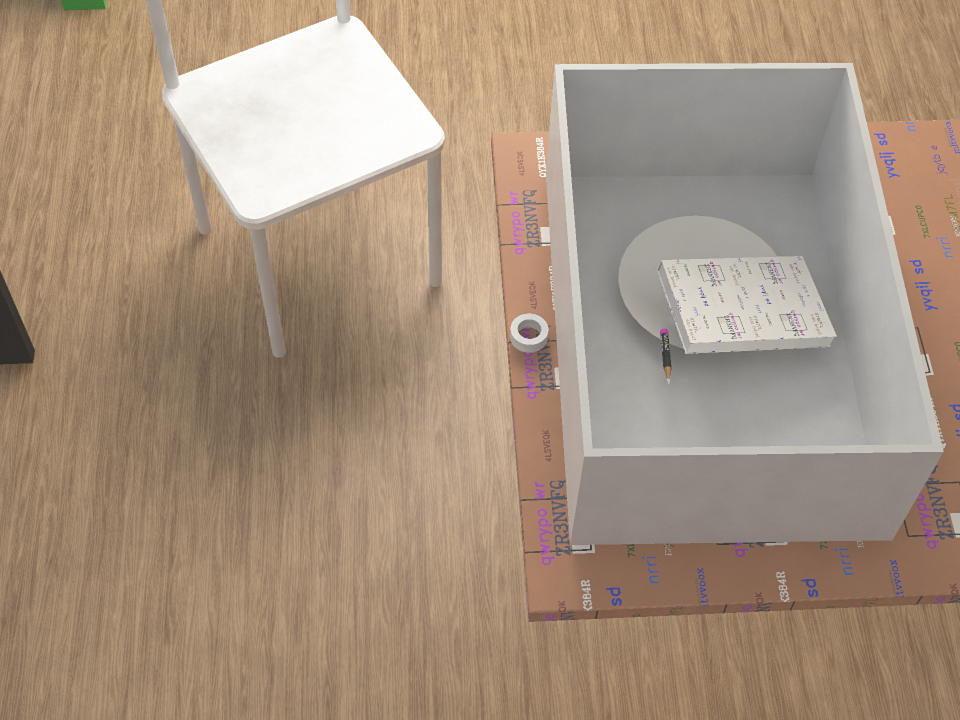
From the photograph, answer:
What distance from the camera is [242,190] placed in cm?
268.8

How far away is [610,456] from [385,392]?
1.451m

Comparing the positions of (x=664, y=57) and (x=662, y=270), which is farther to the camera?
(x=664, y=57)

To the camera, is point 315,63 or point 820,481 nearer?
point 820,481

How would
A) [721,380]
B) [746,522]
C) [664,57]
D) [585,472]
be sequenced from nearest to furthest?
1. [585,472]
2. [746,522]
3. [721,380]
4. [664,57]

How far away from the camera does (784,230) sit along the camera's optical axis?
6.684ft

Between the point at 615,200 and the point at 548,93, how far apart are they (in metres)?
1.466

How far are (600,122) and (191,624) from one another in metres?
1.300

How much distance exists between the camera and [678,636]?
2.702 m

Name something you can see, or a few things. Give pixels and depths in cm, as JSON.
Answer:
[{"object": "book", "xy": [745, 304], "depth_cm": 188.6}]

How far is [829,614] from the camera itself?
2732 millimetres

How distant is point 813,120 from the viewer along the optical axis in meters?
1.998

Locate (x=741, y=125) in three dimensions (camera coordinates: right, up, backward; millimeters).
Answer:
(366, 328, -2003)

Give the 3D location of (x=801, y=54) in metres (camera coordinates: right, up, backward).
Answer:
(0.799, 0.759, -3.557)

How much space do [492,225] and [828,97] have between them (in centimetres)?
135.7

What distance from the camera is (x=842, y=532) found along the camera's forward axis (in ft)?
5.748

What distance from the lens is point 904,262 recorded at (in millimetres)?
2013

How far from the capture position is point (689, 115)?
198.4cm
